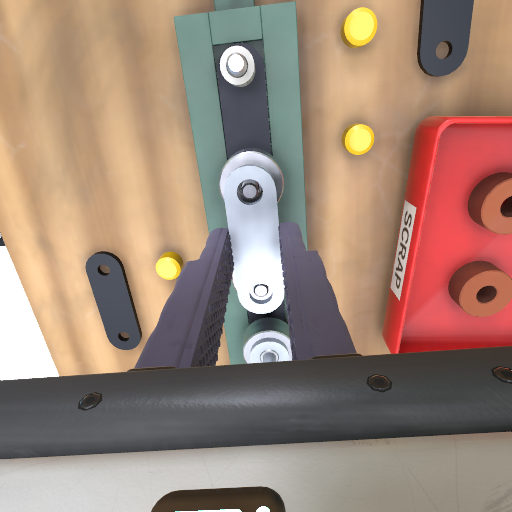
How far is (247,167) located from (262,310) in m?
0.089

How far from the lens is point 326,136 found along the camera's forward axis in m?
0.241

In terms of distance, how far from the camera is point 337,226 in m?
0.266

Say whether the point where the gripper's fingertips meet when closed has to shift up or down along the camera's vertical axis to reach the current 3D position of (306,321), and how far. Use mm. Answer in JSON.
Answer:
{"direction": "down", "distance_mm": 27}

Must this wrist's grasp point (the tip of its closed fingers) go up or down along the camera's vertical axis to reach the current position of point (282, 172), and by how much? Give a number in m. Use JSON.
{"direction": "up", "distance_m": 0.049}

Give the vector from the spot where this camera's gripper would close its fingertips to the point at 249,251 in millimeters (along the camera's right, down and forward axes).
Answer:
(-4, 4, -2)

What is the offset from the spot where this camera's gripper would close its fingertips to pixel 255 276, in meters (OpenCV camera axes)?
(0.000, 0.019, 0.004)

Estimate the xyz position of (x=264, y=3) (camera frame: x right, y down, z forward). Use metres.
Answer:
(0.005, -0.151, 0.212)

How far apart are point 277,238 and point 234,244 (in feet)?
0.082

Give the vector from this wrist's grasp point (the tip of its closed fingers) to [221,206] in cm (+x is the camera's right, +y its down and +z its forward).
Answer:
(-2.4, -2.7, 3.7)

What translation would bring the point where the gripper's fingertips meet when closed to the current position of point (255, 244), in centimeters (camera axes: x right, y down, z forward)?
(0.0, 0.0, -0.4)

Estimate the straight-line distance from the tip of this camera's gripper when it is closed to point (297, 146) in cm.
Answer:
7.2

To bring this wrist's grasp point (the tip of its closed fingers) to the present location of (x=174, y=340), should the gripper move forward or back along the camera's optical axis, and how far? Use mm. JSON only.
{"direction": "back", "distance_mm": 102}

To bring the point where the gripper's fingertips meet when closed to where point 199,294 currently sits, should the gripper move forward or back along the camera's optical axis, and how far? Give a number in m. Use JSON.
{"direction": "back", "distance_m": 0.076}

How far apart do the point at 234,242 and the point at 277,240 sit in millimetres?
25

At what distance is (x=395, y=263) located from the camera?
267 mm

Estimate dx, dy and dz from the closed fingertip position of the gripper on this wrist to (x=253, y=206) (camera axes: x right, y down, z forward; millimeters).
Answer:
(-1, -20, -13)

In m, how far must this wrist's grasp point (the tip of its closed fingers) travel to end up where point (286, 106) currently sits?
0.089

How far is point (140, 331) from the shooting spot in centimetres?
30.4

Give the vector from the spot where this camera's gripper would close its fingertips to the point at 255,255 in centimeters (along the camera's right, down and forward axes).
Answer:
(0.0, 0.7, -0.1)
